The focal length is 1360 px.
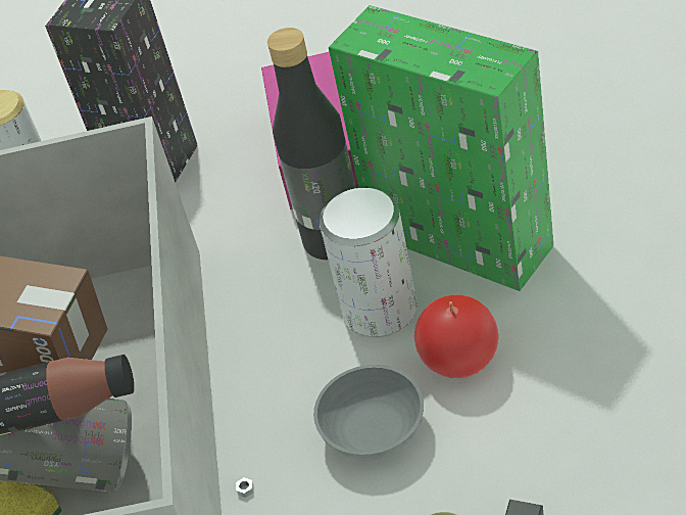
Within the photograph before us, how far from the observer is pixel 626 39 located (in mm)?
1387

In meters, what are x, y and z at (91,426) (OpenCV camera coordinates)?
(-0.196, 0.131, 1.050)

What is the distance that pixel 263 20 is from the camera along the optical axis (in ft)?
4.97

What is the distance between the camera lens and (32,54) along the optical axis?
5.075ft

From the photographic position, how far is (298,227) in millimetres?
1238

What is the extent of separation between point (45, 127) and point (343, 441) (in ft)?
1.84

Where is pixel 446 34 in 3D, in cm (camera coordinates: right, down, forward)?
(8.3, -17.8, 108.4)

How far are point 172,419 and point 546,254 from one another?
0.41 m

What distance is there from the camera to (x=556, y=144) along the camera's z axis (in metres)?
1.30

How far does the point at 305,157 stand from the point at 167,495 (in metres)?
0.37

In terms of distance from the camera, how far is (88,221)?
1223 mm

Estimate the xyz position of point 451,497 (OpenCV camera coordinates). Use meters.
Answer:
(0.084, 0.184, 1.047)

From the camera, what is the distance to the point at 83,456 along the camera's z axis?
1.04m

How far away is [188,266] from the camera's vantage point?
1183mm

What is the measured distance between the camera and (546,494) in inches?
40.74
